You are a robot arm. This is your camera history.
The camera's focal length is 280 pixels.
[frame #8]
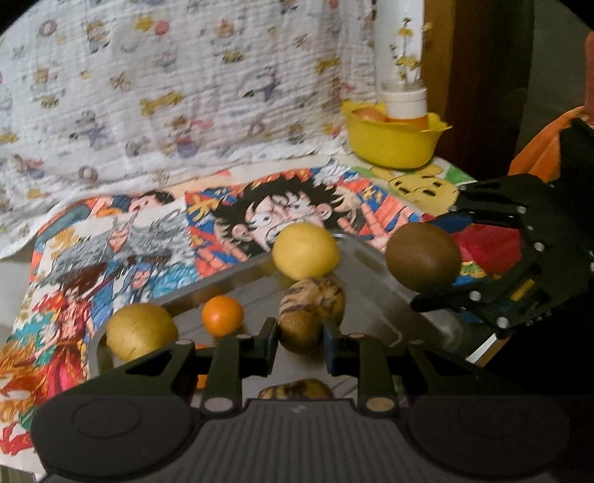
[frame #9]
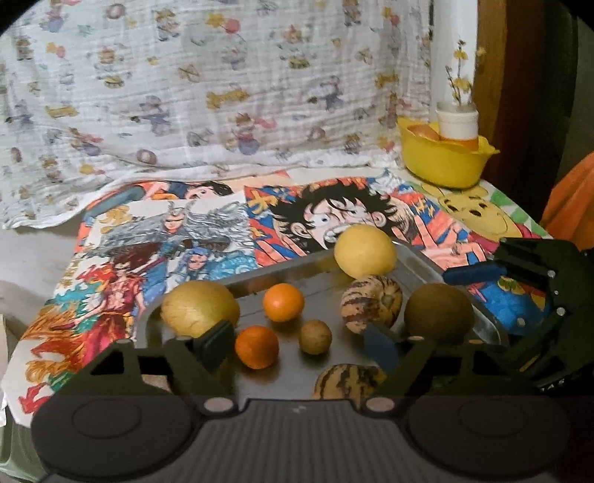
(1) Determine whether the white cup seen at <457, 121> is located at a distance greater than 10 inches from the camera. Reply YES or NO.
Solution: YES.
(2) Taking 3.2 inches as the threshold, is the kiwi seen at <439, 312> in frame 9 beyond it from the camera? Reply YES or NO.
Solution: YES.
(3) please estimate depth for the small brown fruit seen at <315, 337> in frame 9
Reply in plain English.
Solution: Along the camera's viewing axis, the small brown fruit seen at <315, 337> in frame 9 is 8.1 inches out.
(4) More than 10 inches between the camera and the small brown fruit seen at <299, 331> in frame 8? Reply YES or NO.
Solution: NO.
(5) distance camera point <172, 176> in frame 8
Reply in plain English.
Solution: Measured from the camera, point <172, 176> in frame 8 is 16.5 inches away.
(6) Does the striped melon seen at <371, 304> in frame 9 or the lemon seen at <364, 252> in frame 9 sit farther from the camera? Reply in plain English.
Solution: Between the striped melon seen at <371, 304> in frame 9 and the lemon seen at <364, 252> in frame 9, the one lying at greater depth is the lemon.
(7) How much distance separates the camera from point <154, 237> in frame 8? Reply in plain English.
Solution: Point <154, 237> in frame 8 is at a depth of 12.9 inches.
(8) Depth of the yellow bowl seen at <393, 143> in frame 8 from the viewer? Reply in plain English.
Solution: The estimated depth of the yellow bowl seen at <393, 143> in frame 8 from the camera is 16.7 inches.
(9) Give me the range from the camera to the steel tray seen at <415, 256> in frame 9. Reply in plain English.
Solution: By my estimate, the steel tray seen at <415, 256> in frame 9 is 11.6 inches from the camera.
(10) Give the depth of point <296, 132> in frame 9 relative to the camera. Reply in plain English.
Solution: The photo places point <296, 132> in frame 9 at a depth of 18.4 inches.
